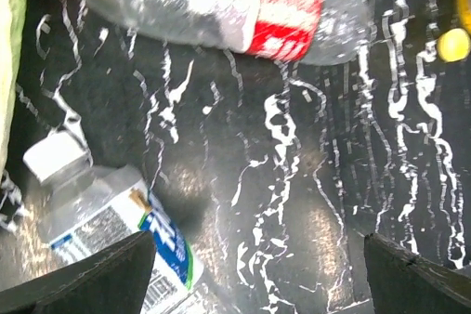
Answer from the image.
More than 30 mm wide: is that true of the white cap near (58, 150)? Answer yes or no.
No
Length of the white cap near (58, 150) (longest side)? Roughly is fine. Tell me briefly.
close to 30 mm
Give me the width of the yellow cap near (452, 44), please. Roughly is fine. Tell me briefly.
Somewhere near 34 mm.
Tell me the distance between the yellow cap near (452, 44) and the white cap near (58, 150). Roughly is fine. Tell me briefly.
That's roughly 371 mm.
